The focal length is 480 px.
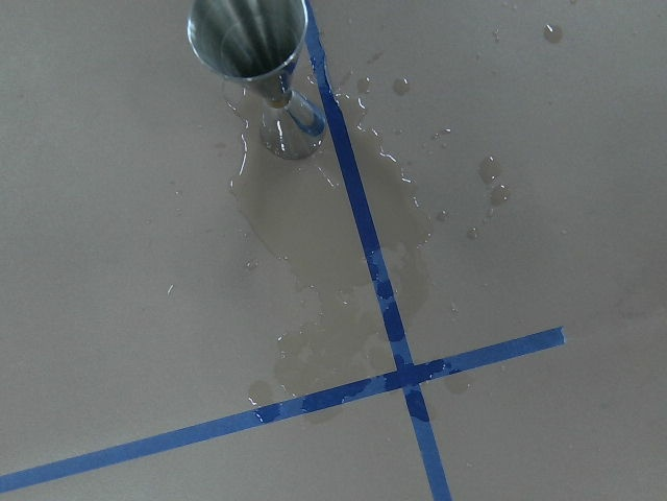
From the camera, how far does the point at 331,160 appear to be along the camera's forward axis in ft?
0.99

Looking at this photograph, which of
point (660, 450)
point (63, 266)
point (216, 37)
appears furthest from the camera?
point (63, 266)

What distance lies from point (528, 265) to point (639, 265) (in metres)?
0.06

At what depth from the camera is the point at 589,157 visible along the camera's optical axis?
0.950 feet

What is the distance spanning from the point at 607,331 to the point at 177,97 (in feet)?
0.98

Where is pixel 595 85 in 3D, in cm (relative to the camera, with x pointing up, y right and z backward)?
(10.2, 15.9, -29.3)

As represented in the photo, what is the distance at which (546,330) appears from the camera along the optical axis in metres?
0.28

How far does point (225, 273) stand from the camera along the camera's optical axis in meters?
0.30

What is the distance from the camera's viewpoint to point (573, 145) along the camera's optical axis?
0.29 m

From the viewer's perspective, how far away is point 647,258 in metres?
0.28

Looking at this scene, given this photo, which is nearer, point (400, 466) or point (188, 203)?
point (400, 466)

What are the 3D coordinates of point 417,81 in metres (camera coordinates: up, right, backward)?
(0.107, 0.052, -0.302)

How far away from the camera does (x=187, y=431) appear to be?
0.29m

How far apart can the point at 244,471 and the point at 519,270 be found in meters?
0.20

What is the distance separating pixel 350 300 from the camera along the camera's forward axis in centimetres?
29.3

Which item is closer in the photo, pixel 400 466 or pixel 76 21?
pixel 400 466

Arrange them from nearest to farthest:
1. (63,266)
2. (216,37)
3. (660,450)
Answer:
(216,37) → (660,450) → (63,266)

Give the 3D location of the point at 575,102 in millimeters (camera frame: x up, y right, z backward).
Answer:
(91, 146, -293)

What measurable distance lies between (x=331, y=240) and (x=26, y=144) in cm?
21.3

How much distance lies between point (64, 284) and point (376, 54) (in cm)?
24.6

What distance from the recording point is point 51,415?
11.87 inches

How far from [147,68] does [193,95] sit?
0.121 ft
